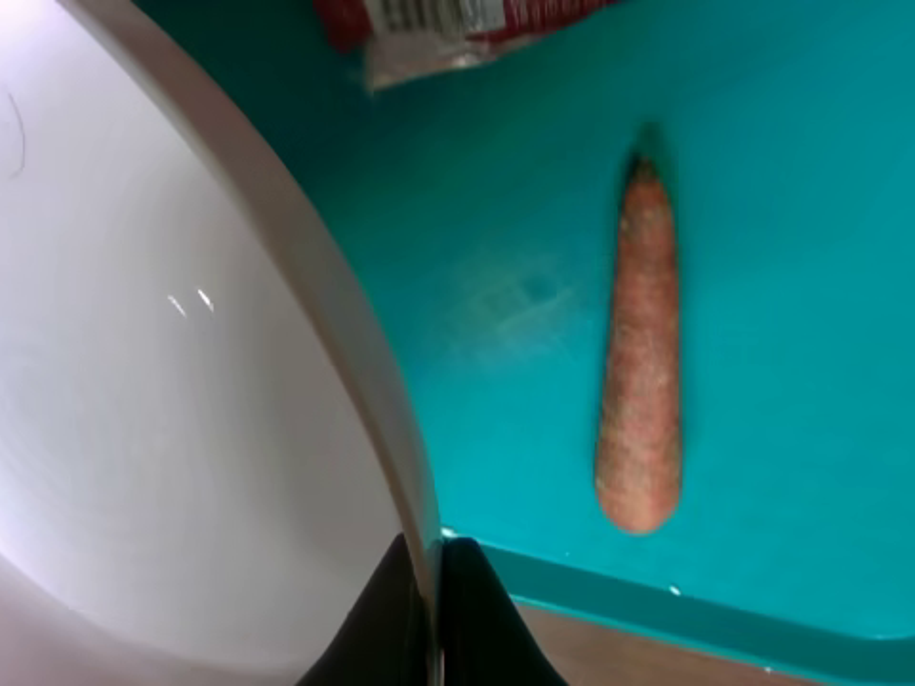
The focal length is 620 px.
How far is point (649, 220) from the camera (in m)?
0.155
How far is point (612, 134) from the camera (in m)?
0.160
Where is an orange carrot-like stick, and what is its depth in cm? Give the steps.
Pixel: (639, 418)
Edges: (609, 343), (677, 347)
Size in the image = sqrt((677 - 609)^2 + (347 - 343)^2) = 68 px
Actual size: about 1.9 cm
Depth = focal length * actual size / size in the image = 620 * 1.9 / 68 = 17.3 cm
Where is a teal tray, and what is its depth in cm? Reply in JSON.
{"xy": [839, 564], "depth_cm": 23.3}
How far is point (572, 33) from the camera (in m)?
0.148
